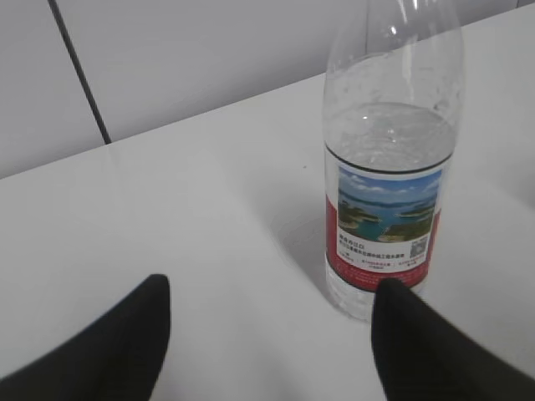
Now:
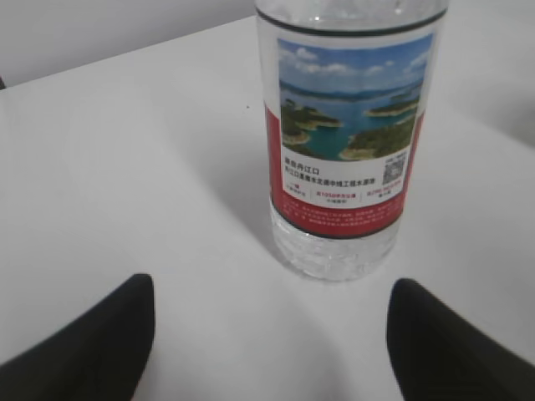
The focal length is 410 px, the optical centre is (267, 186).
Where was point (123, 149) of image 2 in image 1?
[207, 201]
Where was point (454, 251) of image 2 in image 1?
[469, 304]
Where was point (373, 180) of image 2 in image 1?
[402, 254]
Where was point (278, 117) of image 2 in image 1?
[336, 209]
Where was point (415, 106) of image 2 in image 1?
[432, 209]
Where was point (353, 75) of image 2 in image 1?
[388, 193]
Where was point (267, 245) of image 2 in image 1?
[321, 289]
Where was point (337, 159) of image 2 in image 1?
[376, 241]
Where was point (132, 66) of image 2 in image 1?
[209, 125]
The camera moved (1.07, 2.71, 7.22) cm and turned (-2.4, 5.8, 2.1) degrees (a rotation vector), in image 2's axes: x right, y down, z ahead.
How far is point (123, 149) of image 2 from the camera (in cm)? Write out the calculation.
In image 1: (207, 201)
Lens distortion: small
With the camera's turn undone = (207, 201) rotated by (2.4, -5.8, -2.1) degrees = (164, 187)
Shift in x = 164 − 123 = 41 px
Pixels from centre = 164 − 267 = -103 px
Depth = (focal length × move right − pixels from centre × move ahead) / shift = (410 × 1.07 − (-103) × 7.22) / 41 = (438.7 − (-743.66)) / 41 = 1182.36 / 41 = 28.8 cm
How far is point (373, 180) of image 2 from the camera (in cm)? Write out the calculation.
In image 1: (402, 254)
Lens distortion: small
With the camera's turn undone = (402, 254) rotated by (2.4, -5.8, -2.1) degrees = (359, 231)
Shift in y = 231 − 180 = 51 px
Pixels from centre = 231 − 186 = 45 px
Depth = (focal length × move down − pixels from centre × move ahead) / shift = (410 × 2.71 − 45 × 7.22) / 51 = (1111.1 − 324.9) / 51 = 786.2 / 51 = 15.4 cm
